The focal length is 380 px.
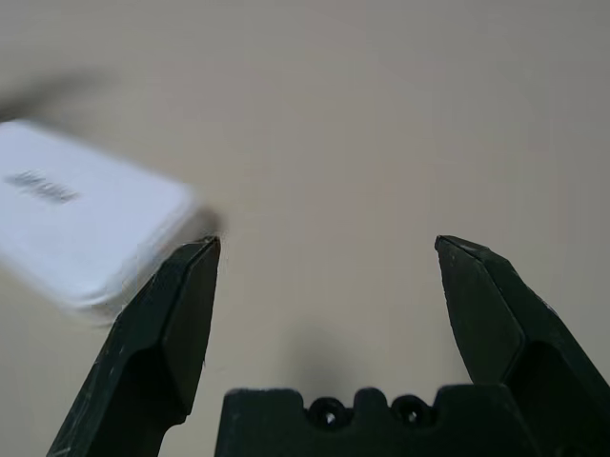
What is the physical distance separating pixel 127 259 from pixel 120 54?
285 millimetres

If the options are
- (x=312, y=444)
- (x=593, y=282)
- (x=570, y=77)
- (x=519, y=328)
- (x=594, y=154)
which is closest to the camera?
(x=312, y=444)

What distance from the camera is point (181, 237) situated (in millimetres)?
220

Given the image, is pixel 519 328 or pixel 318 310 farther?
pixel 318 310

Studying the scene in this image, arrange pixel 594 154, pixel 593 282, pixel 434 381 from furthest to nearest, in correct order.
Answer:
pixel 594 154
pixel 593 282
pixel 434 381

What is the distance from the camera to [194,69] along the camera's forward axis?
0.354m

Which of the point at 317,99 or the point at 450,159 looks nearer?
the point at 450,159

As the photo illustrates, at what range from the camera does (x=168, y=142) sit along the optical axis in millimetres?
285

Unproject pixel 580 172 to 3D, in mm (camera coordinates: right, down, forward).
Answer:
(179, -35, 236)

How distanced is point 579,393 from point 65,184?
274 mm

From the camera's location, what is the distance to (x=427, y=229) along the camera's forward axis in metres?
0.216

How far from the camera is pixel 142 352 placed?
0.241 feet

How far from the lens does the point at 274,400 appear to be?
0.202 ft

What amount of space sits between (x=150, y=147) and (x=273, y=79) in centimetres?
12.4

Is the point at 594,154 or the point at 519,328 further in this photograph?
the point at 594,154

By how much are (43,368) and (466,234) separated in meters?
0.229

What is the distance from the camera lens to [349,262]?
0.674 ft

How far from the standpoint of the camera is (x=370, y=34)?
1.231 ft

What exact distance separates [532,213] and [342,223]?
0.111 metres

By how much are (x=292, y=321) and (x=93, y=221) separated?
0.435 feet

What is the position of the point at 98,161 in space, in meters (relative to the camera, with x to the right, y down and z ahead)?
(-0.137, -0.046, 0.255)

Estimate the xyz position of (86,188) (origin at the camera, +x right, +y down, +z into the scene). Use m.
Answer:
(-0.136, -0.026, 0.239)

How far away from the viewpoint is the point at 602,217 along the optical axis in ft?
0.696
